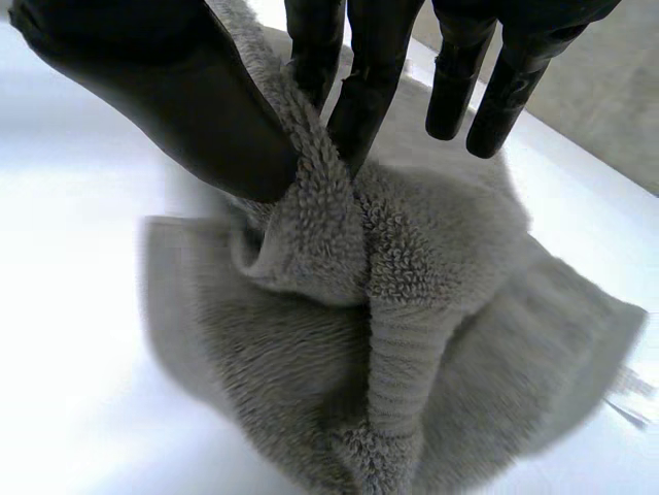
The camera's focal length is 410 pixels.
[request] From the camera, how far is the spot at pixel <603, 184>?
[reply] about 21.1 inches
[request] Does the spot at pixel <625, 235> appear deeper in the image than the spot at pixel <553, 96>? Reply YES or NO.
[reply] NO
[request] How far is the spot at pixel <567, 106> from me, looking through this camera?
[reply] about 24.7 inches
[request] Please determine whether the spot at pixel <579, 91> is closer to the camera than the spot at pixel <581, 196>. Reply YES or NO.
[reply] NO
